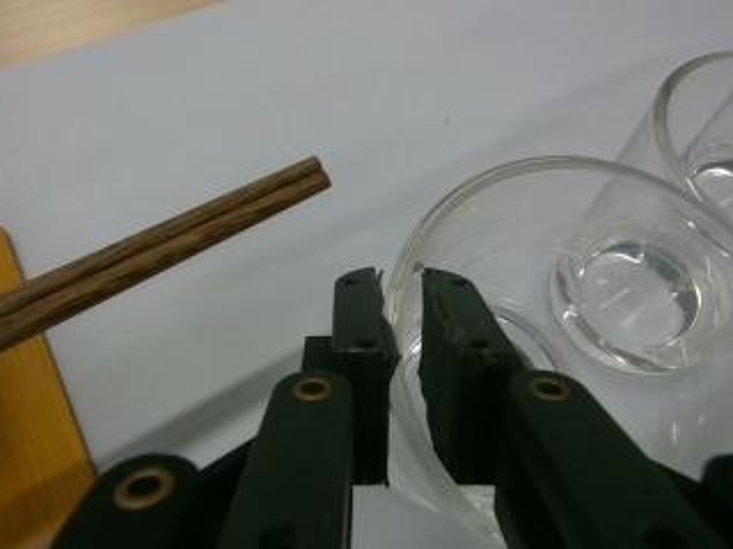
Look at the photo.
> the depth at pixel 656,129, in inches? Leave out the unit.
4.8
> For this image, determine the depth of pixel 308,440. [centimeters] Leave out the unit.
6.1
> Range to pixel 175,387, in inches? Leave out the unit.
6.6
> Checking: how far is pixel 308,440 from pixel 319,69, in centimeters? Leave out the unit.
22.4
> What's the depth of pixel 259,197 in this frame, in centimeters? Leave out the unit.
11.6
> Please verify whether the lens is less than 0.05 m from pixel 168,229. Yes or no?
no
